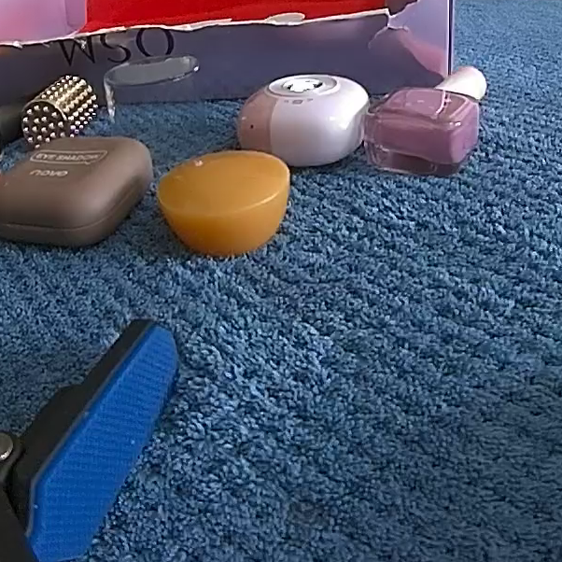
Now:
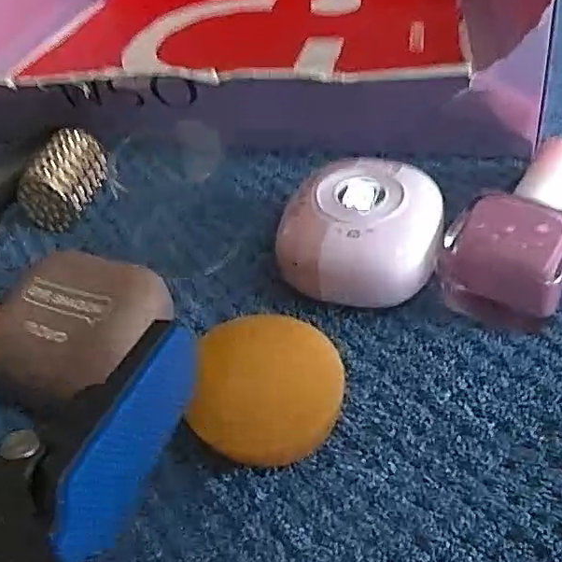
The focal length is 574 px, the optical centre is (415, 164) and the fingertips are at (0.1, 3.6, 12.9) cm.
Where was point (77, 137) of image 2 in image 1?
[75, 81]
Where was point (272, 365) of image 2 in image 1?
[231, 171]
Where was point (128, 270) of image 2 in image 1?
[119, 139]
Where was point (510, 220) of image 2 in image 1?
[421, 97]
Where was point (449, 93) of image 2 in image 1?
[372, 32]
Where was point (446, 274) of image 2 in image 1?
[372, 138]
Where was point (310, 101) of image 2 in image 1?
[264, 44]
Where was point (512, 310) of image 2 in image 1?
[427, 162]
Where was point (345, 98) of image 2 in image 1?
[291, 39]
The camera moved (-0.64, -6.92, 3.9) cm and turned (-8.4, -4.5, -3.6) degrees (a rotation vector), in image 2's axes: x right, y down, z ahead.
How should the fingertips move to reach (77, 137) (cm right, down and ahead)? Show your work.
In image 1: (75, 81)
Lens distortion: too large to triangulate
Depth: about 18.3 cm
Right of the camera: about -12.3 cm
Down from the camera: about -1.0 cm
From the fingertips = (right, down, depth) - fingertips = (-12.3, -1.0, 18.3) - (0.1, 3.6, 12.9) = (-12.4, -4.6, 5.4) cm
Would closing now pinch that exact spot? no
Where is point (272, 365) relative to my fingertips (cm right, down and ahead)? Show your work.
In image 1: (231, 171)
Lens distortion: large, but it has little effect on this depth
With the camera's turn undone = (231, 171) rotated by (8.4, 4.5, 3.6) degrees = (281, 77)
Shift in y = 77 - 365 = -288 px
Pixels from centre = 77 - 164 = -87 px
Depth = (focal length * move down - pixels from centre * move ahead) / shift = (574 * (-6.92) - (-87) * 3.9) / (-288) = (-3972.08 - (-339.3)) / (-288) = -3632.78 / (-288) = 12.6 cm
Right of the camera: about -3.3 cm
Down from the camera: about 4.7 cm
From the fingertips = (right, down, depth) - fingertips = (-3.3, 4.7, 12.6) - (0.1, 3.6, 12.9) = (-3.4, 1.1, -0.3) cm
Would closing now pinch that exact spot? maybe
